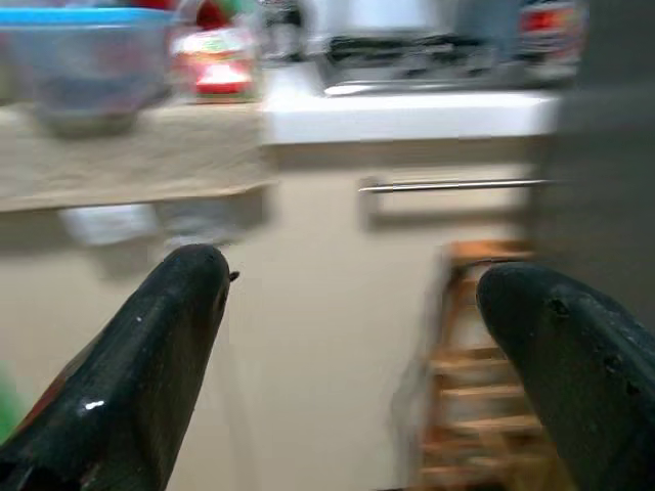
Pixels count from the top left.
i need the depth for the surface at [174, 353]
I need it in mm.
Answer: Somewhere near 68 mm.
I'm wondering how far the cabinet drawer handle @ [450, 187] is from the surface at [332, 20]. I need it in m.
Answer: Around 0.563 m.
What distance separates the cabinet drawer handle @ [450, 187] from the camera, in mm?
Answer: Its depth is about 451 mm.
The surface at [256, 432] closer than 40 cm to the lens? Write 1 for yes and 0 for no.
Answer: 0
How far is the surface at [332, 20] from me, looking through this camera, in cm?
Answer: 83.8 cm from the camera.
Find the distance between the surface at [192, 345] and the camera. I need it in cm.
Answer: The surface at [192, 345] sits about 7.7 cm away.
